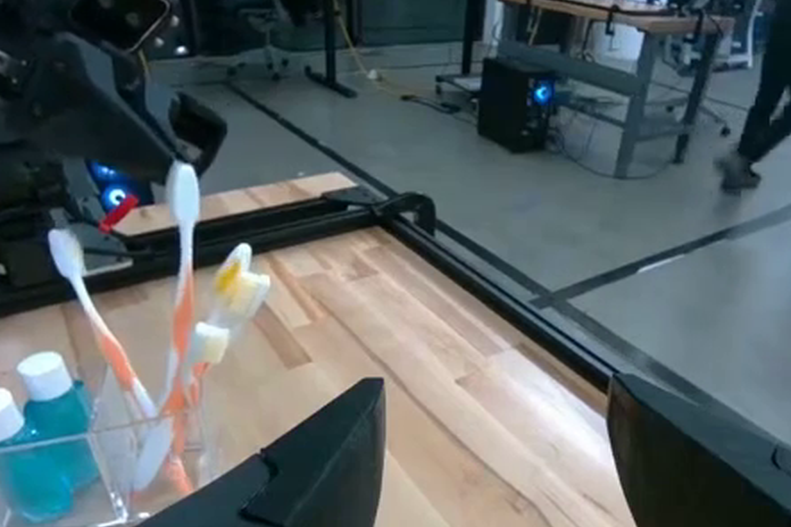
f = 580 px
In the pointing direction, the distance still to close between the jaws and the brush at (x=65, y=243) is 24.9cm.
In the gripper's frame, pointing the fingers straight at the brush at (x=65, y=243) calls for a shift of 24.9cm left and 3.3cm down.
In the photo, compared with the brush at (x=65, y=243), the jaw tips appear lower.
